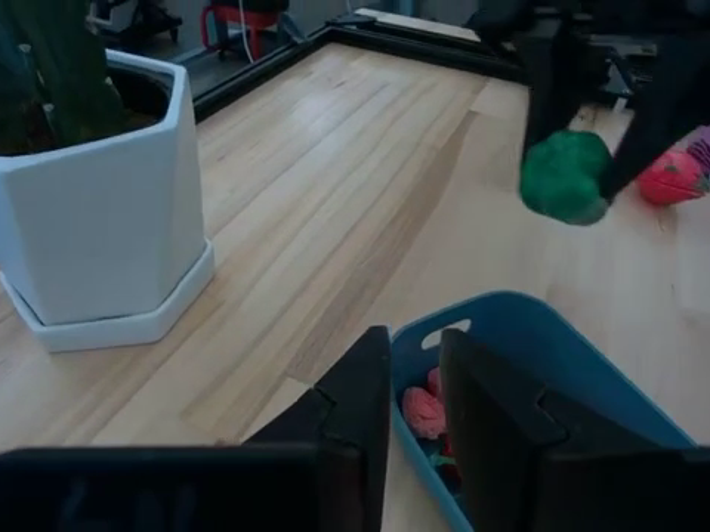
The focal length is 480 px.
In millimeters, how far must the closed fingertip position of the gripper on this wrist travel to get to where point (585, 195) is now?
170

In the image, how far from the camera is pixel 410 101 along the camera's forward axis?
0.581 metres

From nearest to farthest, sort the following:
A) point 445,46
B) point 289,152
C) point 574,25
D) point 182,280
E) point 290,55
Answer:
point 574,25
point 182,280
point 289,152
point 290,55
point 445,46

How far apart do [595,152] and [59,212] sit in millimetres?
257

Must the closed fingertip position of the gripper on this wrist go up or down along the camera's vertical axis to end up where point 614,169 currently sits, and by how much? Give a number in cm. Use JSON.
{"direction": "up", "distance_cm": 6.8}

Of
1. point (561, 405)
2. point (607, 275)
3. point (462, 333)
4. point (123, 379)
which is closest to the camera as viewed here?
point (561, 405)

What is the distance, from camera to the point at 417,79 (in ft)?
2.074

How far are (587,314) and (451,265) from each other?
0.104 metres

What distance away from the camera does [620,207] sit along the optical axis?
1.430 feet

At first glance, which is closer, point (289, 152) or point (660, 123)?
point (660, 123)

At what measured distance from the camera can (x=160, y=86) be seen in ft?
0.921

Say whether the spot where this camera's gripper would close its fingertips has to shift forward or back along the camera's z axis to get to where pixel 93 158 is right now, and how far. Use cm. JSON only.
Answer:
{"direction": "forward", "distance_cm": 11.0}

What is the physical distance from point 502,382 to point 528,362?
0.711ft

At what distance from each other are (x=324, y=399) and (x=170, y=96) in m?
0.253

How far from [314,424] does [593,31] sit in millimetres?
277

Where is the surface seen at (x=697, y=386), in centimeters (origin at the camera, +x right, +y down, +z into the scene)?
(21.8, 7.7, 29.4)

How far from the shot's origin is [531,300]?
25.8cm

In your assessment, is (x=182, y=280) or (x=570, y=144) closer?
(x=570, y=144)

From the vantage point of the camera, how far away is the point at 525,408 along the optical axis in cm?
6.7

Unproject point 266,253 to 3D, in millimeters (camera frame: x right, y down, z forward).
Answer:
(-67, -10, 372)

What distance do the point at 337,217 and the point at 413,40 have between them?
0.429 metres

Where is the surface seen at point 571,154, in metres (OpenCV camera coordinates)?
(0.107, -0.055, 0.233)

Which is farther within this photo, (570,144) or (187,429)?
(187,429)

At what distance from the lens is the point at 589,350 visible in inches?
9.25

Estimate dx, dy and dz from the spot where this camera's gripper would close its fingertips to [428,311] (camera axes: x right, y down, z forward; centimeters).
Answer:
(3.7, 1.1, 22.4)

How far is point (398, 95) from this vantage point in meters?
0.594

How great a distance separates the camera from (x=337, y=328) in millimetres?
319
